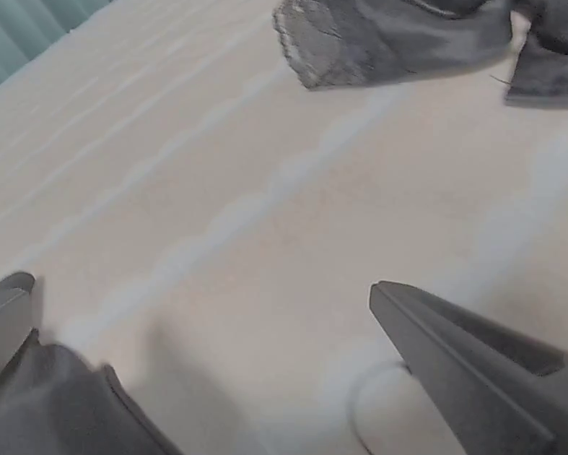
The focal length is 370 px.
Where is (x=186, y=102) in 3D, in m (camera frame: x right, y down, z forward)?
(-0.062, -0.080, 0.228)

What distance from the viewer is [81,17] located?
1.020 meters

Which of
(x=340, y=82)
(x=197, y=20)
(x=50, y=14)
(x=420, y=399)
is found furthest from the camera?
(x=50, y=14)

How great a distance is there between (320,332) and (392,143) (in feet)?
0.242

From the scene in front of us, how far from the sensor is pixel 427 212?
12.1cm

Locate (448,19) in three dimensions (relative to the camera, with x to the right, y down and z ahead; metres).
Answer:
(0.074, -0.080, 0.139)

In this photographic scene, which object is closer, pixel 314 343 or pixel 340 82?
pixel 314 343

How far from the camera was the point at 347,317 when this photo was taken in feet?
0.368

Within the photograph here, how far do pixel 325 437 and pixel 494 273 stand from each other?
59 millimetres

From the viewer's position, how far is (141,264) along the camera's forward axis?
0.154m

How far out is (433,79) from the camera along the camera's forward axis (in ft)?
0.493

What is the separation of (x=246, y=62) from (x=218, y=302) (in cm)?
16.4

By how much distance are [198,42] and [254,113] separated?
0.152m

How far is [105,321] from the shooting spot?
0.142m

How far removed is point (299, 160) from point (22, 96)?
1.926 ft

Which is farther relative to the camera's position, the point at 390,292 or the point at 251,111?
the point at 251,111

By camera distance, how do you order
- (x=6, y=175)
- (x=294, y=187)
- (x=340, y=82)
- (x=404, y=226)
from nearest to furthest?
(x=404, y=226) → (x=294, y=187) → (x=340, y=82) → (x=6, y=175)

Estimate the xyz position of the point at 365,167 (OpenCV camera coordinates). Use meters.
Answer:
(0.031, -0.021, 0.140)

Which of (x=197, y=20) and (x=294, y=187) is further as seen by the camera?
(x=197, y=20)

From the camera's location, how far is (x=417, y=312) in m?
0.087

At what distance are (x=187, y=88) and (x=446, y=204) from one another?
0.192 metres

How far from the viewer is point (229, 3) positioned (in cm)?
31.9

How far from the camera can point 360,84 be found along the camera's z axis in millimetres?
167
